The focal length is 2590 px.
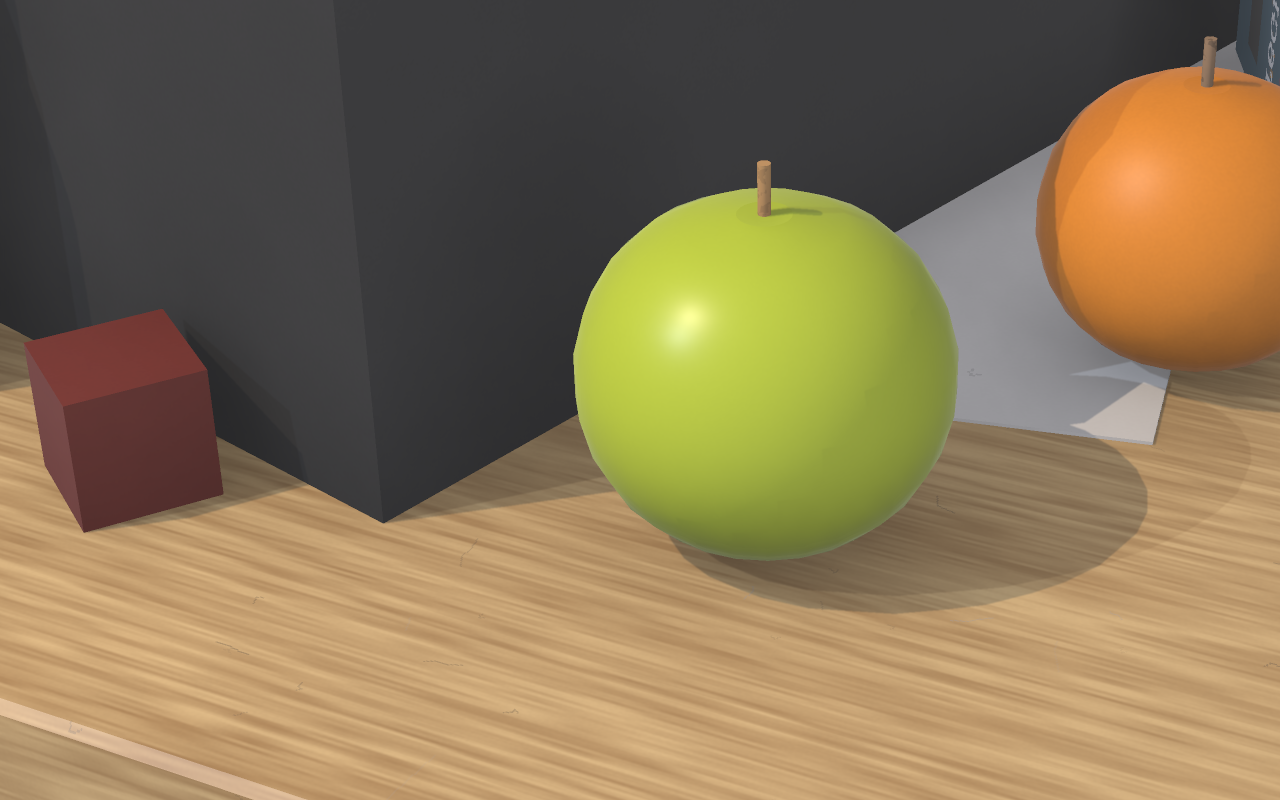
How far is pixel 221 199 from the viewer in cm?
50.5

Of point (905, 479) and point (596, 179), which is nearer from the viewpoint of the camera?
point (905, 479)

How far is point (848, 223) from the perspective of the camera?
0.47 m

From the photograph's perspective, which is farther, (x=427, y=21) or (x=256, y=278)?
(x=256, y=278)

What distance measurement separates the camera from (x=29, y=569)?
500 millimetres

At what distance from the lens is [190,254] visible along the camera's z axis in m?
0.52

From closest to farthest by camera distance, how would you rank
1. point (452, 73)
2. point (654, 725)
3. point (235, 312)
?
point (654, 725) → point (452, 73) → point (235, 312)

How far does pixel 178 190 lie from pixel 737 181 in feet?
0.40

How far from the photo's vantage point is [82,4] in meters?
0.51

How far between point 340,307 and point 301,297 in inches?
0.46

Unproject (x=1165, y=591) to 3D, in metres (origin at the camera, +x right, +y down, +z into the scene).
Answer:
(0.098, 0.036, 0.482)

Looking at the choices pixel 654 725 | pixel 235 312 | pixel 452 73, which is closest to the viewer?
pixel 654 725

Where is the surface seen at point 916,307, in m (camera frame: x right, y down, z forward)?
(0.050, -0.017, 0.468)

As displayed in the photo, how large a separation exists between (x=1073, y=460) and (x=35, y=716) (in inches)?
8.23

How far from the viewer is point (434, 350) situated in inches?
19.87

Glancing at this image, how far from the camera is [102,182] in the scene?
20.98 inches

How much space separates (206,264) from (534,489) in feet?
0.26

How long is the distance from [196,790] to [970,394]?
18.9 cm

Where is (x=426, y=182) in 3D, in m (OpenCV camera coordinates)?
(-0.040, -0.041, 0.488)

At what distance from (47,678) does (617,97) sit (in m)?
0.16

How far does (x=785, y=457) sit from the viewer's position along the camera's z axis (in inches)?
18.01

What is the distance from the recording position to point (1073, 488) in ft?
1.69
